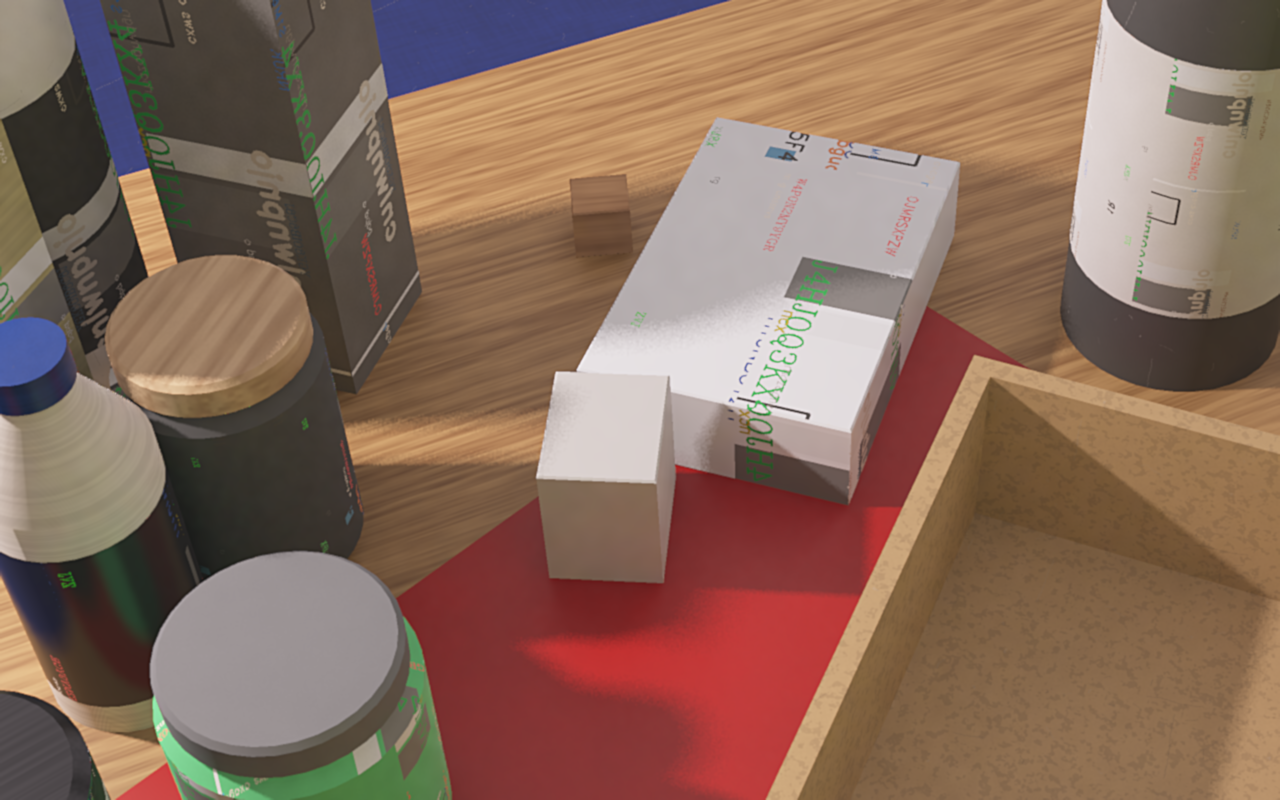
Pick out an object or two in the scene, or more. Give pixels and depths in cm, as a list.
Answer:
- block [607,477]: 67.4 cm
- cube [601,215]: 82.5 cm

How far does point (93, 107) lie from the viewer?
2.367ft

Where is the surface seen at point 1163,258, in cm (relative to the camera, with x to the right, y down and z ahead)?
(19.6, -5.3, 72.2)

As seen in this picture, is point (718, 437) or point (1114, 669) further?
point (718, 437)

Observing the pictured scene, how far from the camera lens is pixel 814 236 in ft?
2.56

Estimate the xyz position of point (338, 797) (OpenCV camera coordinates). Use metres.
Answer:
(-0.089, 0.117, 0.571)

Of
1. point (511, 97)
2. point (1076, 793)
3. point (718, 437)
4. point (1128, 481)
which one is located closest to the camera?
point (1076, 793)

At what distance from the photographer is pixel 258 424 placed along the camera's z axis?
0.65 metres

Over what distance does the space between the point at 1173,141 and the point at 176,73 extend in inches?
14.03

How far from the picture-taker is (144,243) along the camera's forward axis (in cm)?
86.4

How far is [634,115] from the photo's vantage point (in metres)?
0.91

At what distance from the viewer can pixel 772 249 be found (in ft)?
2.54

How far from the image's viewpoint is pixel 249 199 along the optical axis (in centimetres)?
72.7

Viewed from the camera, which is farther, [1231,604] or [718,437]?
[718,437]

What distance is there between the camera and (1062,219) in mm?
843

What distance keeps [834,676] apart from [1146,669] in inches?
5.65

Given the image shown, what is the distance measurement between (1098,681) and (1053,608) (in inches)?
1.34

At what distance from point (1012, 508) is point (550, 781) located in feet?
0.65
